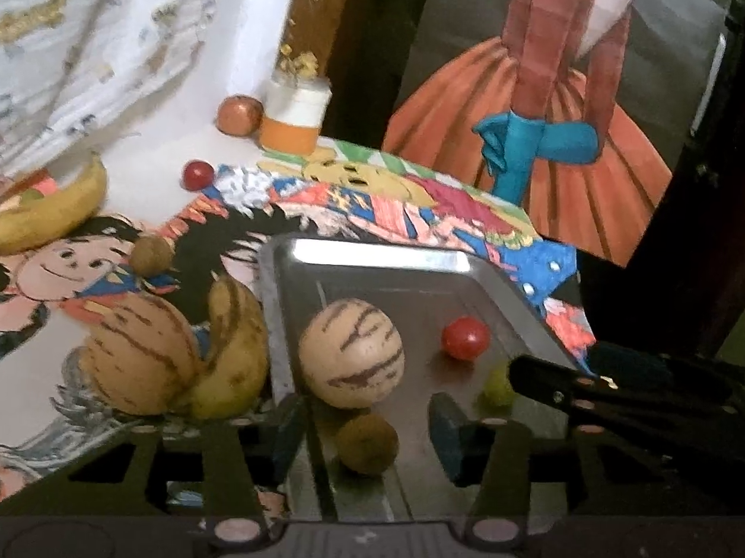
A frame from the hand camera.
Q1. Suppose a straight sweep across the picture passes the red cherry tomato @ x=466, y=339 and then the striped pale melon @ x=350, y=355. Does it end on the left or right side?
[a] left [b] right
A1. [a]

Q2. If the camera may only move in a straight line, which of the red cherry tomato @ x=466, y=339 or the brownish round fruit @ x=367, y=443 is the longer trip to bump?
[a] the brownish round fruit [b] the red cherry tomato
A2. [b]

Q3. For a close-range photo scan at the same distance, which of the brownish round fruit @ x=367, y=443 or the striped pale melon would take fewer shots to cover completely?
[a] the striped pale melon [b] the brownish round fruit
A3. [b]

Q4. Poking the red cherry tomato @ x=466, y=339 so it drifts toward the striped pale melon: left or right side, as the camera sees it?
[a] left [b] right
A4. [b]

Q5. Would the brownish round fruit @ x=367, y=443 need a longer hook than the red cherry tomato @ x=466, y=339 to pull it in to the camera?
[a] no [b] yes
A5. [a]

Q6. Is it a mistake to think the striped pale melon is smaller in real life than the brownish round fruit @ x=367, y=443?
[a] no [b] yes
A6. [b]

